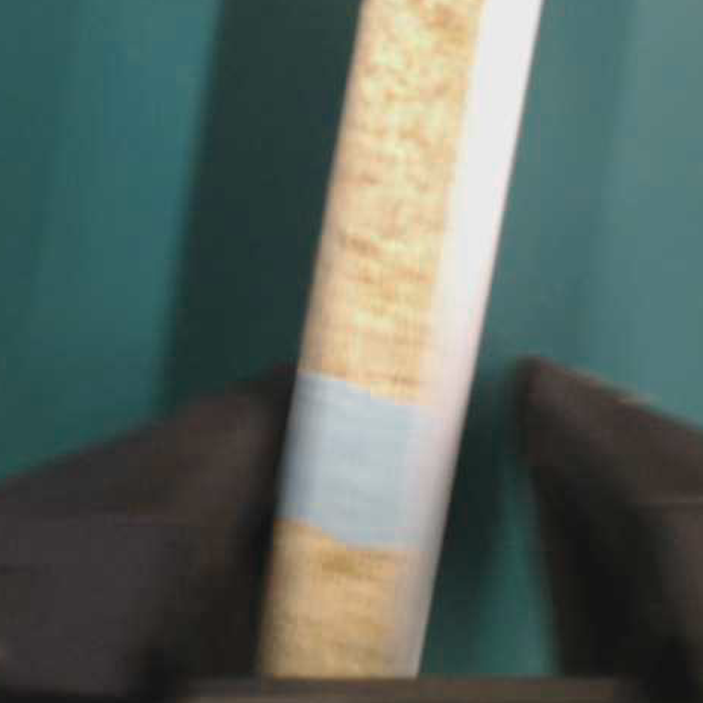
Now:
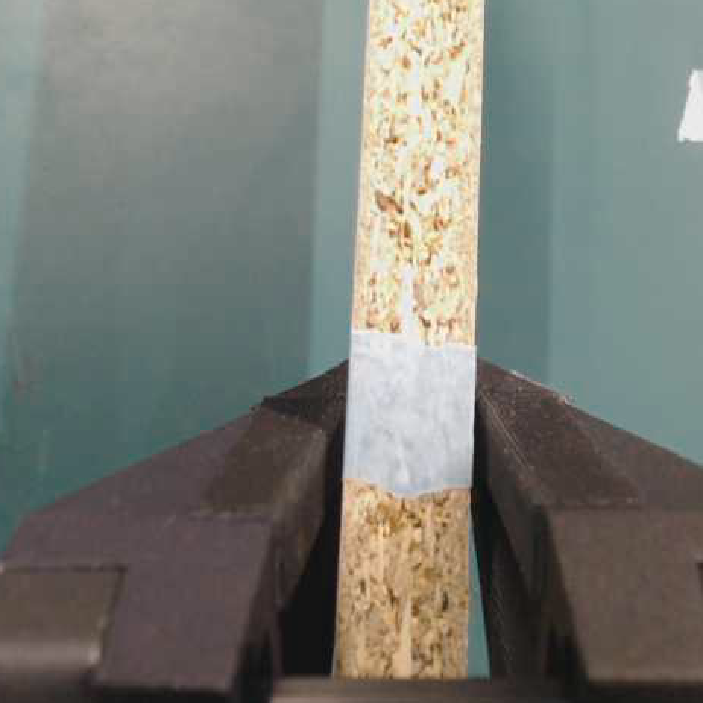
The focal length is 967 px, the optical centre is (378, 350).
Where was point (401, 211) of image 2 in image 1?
moved
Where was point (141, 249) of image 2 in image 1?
out of view
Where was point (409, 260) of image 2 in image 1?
moved
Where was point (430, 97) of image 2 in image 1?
moved
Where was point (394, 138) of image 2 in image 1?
moved
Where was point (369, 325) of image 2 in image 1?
moved
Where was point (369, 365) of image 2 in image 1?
moved
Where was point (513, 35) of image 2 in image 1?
out of view
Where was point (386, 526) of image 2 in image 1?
moved
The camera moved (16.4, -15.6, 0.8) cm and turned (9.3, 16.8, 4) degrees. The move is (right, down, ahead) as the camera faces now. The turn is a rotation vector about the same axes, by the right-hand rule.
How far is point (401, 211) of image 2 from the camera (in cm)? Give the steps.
Same point in image 1: it moved, so can't triangulate
Estimated depth ≈ 12.2 cm
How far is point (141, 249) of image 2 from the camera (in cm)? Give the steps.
Same point in image 1: out of view, so can't triangulate
Estimated depth ≈ 21.8 cm
